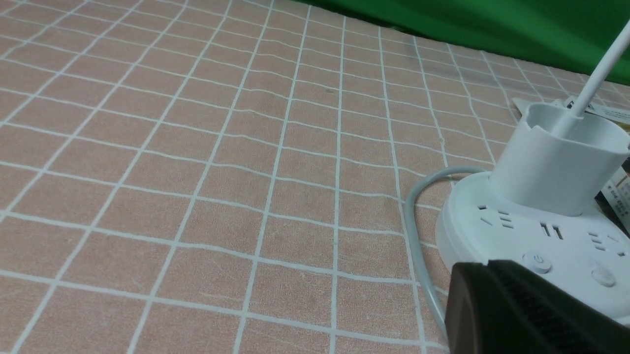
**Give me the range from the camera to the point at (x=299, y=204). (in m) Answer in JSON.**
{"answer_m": 0.327}

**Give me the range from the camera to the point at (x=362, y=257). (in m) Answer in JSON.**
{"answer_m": 0.295}

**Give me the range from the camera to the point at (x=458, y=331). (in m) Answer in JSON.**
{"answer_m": 0.108}

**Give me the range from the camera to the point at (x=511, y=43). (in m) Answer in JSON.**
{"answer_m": 0.649}

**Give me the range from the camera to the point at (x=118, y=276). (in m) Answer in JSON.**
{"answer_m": 0.255}

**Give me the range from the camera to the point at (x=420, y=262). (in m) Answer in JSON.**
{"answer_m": 0.297}

